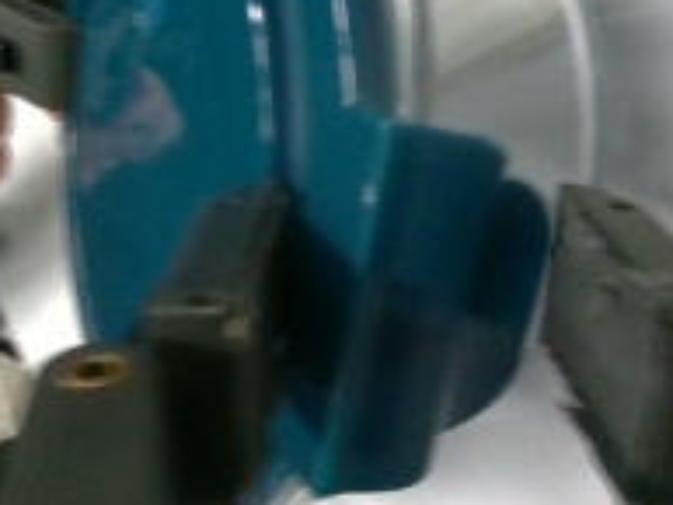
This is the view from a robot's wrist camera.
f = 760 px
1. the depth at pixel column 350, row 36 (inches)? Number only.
3.4
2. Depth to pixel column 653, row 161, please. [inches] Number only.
6.6
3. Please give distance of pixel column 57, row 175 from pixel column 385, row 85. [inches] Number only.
13.4
